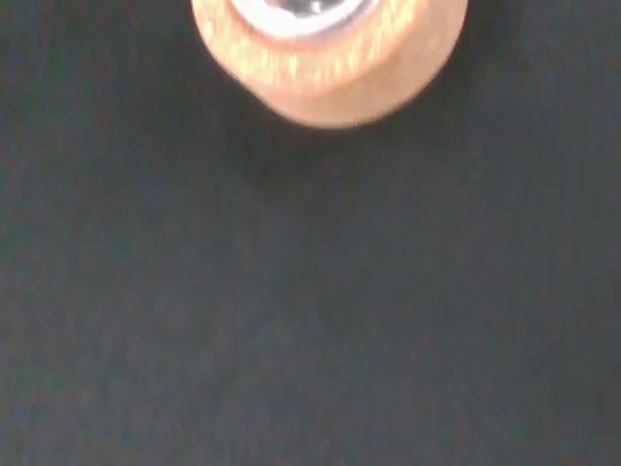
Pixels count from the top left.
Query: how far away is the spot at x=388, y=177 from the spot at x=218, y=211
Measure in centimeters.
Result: 5.7 cm.
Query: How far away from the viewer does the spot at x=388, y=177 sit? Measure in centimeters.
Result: 33.1 cm.
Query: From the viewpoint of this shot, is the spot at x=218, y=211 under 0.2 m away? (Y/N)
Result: N.
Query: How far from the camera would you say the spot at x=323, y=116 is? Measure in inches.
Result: 13.2 in.
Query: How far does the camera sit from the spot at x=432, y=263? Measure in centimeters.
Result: 31.9 cm.
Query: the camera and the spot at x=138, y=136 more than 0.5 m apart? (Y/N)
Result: N.
